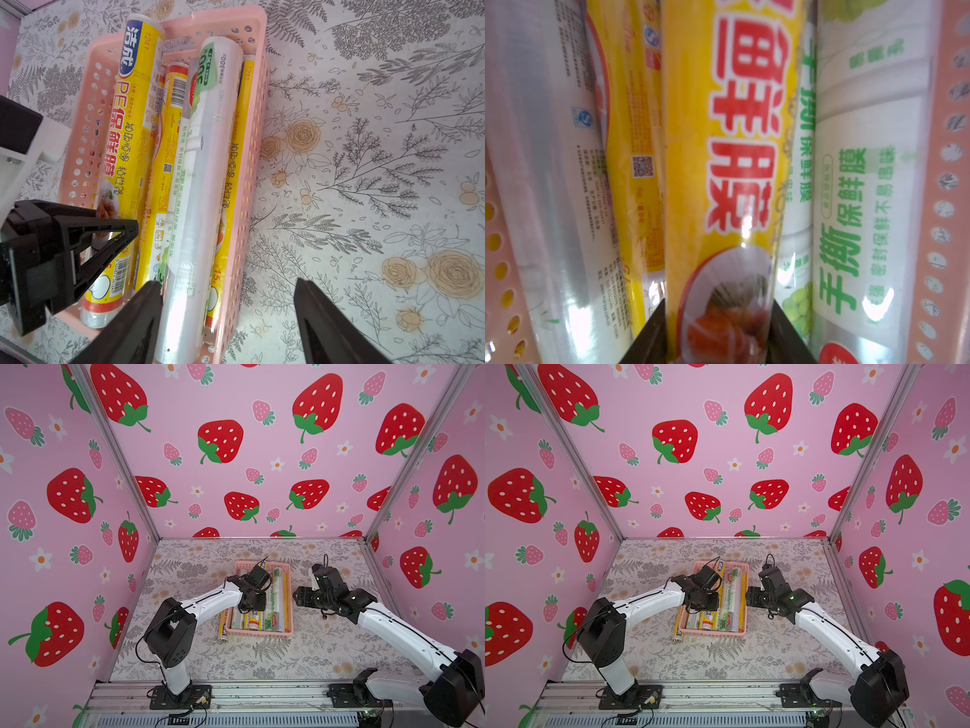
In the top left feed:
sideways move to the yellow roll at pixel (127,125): Left: 10.9 cm
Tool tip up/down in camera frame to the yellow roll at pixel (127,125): Up
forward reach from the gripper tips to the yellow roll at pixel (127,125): 16.0 cm
